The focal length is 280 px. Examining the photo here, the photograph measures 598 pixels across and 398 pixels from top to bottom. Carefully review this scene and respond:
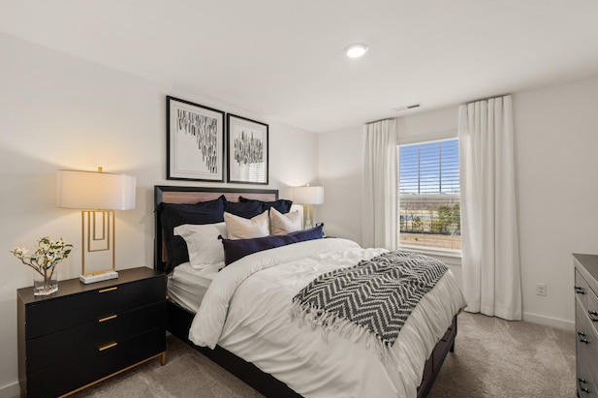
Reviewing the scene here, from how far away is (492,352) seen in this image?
7.92 feet

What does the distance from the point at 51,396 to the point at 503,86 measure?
4476mm

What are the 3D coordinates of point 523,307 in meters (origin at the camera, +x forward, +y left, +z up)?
(3.09, -2.45, -1.18)

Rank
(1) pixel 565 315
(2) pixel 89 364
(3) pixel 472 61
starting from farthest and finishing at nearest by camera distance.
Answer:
(1) pixel 565 315 > (3) pixel 472 61 > (2) pixel 89 364

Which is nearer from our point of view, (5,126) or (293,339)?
(293,339)

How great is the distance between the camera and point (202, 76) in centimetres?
258

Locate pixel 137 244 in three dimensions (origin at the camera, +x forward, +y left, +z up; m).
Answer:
(2.54, 1.48, -0.42)

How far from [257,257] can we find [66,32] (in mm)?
2050

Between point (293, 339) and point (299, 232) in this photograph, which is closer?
point (293, 339)

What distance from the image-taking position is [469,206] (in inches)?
131

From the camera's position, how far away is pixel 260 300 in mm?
1731

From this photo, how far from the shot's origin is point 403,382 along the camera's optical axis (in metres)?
1.22

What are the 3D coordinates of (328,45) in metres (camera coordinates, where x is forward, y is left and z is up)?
(2.10, -0.22, 1.14)

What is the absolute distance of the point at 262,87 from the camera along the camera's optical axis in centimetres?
286

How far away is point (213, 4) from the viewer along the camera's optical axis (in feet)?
5.46

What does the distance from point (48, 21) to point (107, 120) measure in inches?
29.5

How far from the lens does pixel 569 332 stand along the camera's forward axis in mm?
2803

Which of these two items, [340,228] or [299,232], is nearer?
[299,232]

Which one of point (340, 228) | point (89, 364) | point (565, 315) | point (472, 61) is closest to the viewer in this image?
point (89, 364)

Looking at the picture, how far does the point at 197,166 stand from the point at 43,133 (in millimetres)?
1243

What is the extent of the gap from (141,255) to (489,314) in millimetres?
3727

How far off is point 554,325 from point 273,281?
309cm

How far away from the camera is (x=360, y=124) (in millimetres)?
4286
